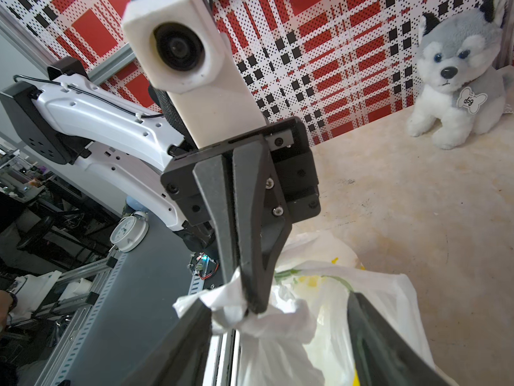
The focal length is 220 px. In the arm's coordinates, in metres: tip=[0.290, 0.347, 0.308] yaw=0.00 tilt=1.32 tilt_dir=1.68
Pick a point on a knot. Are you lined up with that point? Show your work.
Knot: at (233, 315)
Where the gripper would land, going straight down: (278, 313)
Error right in the picture ≈ -0.012 m
Error up in the picture ≈ -0.005 m
Picture right, in the arm's axes = (cos(yaw), sin(yaw)) = (cos(0.00), sin(0.00)) = (1.000, 0.000)
Picture up, in the arm's axes = (-sin(yaw), cos(yaw)) = (0.000, 1.000)
Move = error right × picture right + error up × picture up = -0.012 × (1.000, 0.000) + (-0.005) × (0.000, 1.000) = (-0.012, -0.005) m
Goal = tip + move = (0.290, 0.347) + (-0.012, -0.005) = (0.278, 0.342) m
Distance to move = √((-0.012)² + (-0.005)²) = 0.013 m
Lined up (within 0.02 m)? 0.013 < 0.02, so yes
